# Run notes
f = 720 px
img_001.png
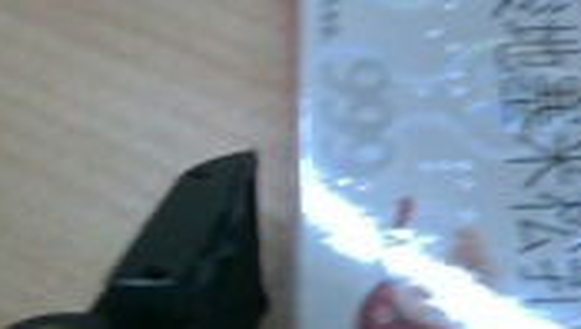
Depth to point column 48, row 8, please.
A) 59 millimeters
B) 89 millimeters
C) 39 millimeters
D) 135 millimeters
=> D
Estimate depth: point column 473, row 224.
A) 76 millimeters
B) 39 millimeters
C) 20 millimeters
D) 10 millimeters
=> A
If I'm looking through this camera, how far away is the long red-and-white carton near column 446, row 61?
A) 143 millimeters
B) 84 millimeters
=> B
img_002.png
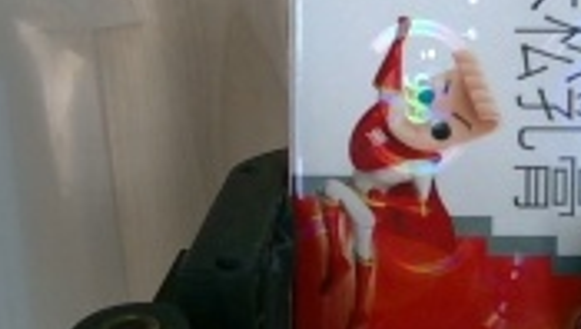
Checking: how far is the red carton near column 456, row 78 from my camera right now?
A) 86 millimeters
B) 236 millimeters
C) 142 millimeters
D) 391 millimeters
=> A
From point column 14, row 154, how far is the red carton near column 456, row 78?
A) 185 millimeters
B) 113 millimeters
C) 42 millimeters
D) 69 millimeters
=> A
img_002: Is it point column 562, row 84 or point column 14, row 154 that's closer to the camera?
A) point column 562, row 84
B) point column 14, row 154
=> A
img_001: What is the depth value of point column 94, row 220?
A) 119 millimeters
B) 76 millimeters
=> A
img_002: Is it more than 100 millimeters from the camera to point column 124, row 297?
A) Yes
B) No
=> A
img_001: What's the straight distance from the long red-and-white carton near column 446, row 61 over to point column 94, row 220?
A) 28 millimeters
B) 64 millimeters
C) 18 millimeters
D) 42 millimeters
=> B
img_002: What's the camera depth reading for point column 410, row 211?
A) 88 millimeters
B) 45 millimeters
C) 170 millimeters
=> A
